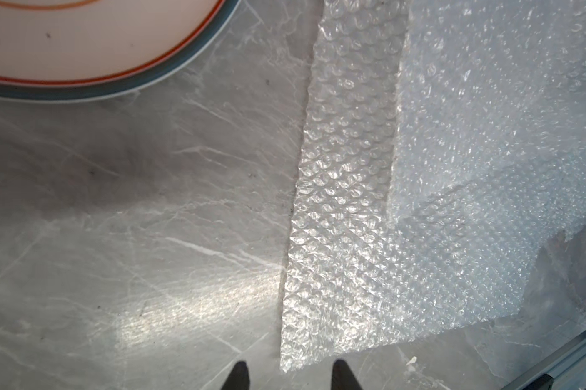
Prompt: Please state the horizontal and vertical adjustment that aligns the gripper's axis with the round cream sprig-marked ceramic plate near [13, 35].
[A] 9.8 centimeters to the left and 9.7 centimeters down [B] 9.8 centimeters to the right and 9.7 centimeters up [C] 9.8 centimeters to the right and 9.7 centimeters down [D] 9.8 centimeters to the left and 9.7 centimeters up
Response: [D] 9.8 centimeters to the left and 9.7 centimeters up

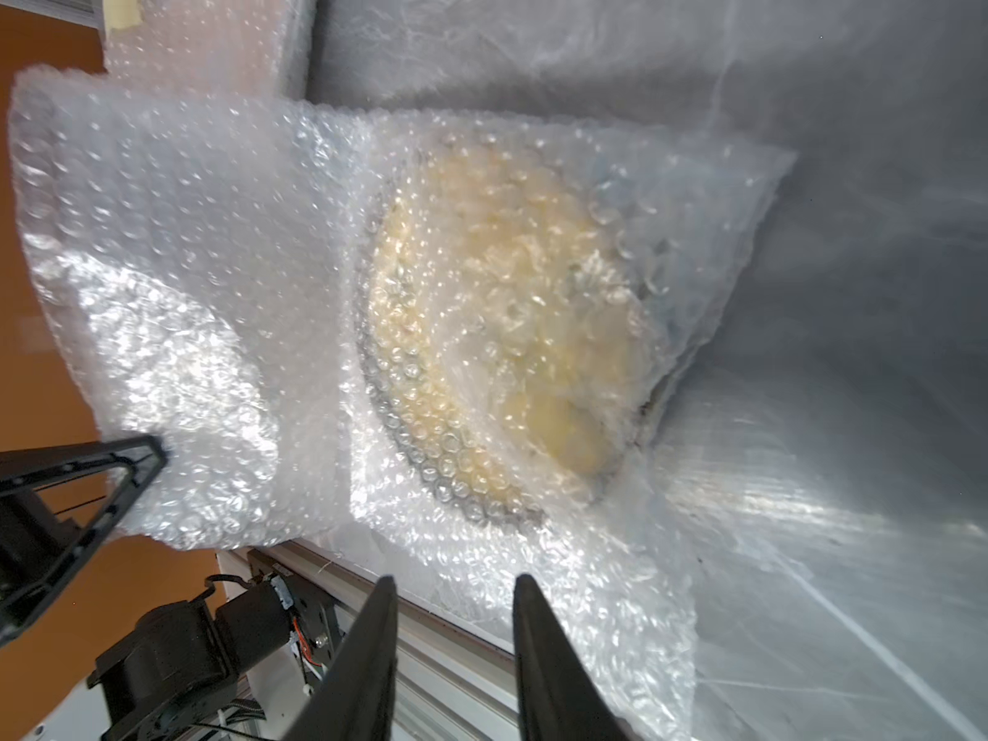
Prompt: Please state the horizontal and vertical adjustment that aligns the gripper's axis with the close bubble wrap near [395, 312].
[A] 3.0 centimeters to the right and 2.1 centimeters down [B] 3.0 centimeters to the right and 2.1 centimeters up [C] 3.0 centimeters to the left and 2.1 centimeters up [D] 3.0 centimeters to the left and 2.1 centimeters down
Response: [C] 3.0 centimeters to the left and 2.1 centimeters up

